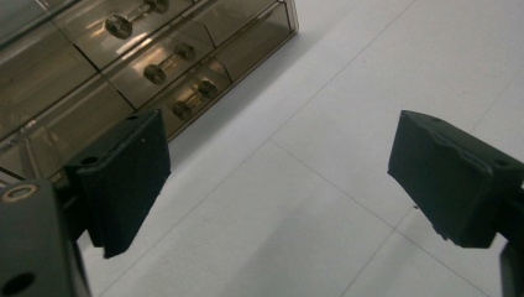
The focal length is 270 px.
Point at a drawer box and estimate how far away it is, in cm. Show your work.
Position in the image: (142, 76)
Edges: (121, 91), (204, 27)
Apparent size = sqrt((204 - 121)^2 + (91 - 27)^2) = 105 px
True size: about 6.7 cm
Depth = focal length * true size / apparent size = 270 * 6.7 / 105 = 17.2 cm
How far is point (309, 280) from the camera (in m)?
0.126
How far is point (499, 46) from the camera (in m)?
0.173
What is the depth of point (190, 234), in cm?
15.5
